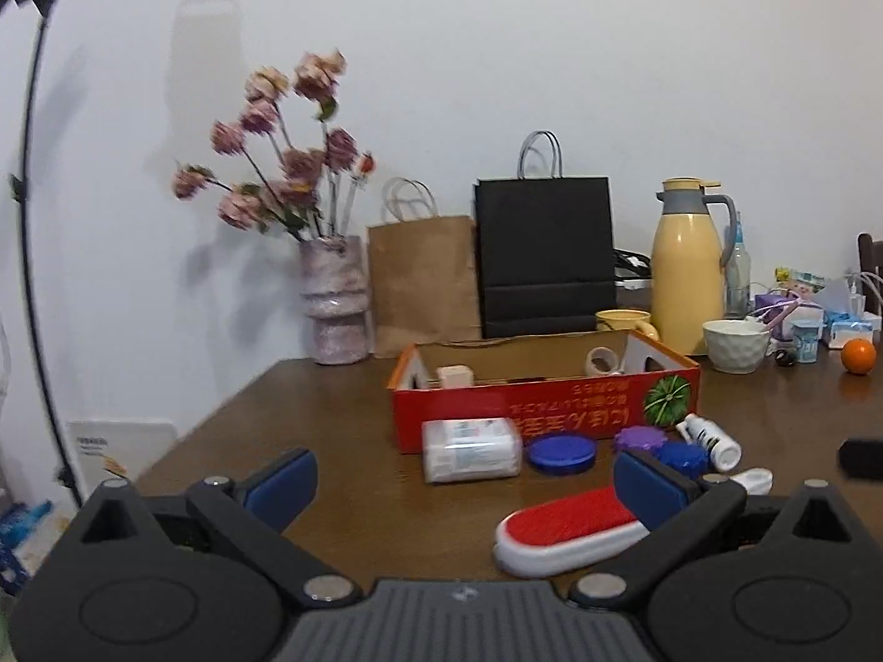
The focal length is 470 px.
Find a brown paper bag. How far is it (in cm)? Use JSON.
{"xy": [423, 268], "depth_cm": 88.0}
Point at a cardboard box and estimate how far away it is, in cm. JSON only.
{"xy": [540, 389], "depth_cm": 45.1}
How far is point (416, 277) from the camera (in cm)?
88.3
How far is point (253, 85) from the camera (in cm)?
64.7
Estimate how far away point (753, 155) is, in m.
0.916
